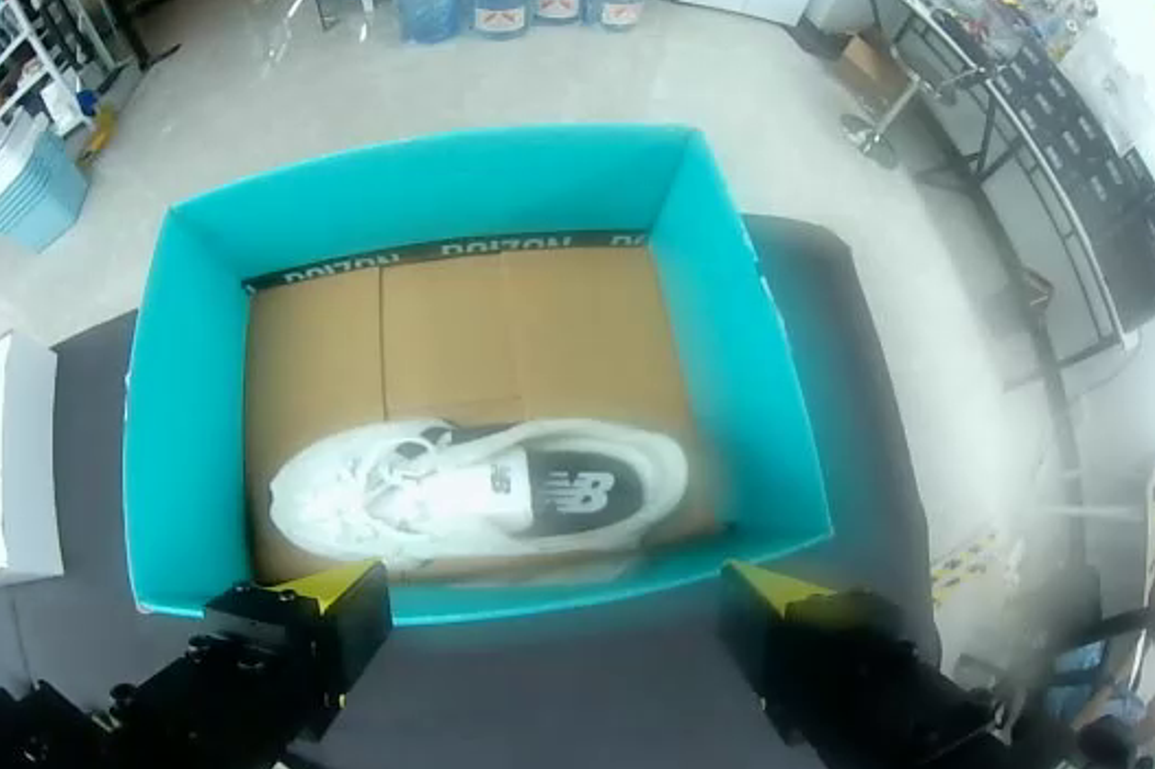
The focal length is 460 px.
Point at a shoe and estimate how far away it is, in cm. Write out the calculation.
Location: (406, 494)
Opposite edges: (474, 429), (483, 555)
Apparent span = sqrt((483 - 474)^2 + (555 - 429)^2) = 126 px
Actual span: about 7.6 cm
Depth = focal length * actual span / apparent span = 460 * 7.6 / 126 = 27.7 cm
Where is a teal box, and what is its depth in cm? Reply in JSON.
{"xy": [641, 180], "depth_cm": 33.6}
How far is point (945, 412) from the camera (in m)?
1.289
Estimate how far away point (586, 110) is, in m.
1.496
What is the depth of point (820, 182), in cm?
150.1
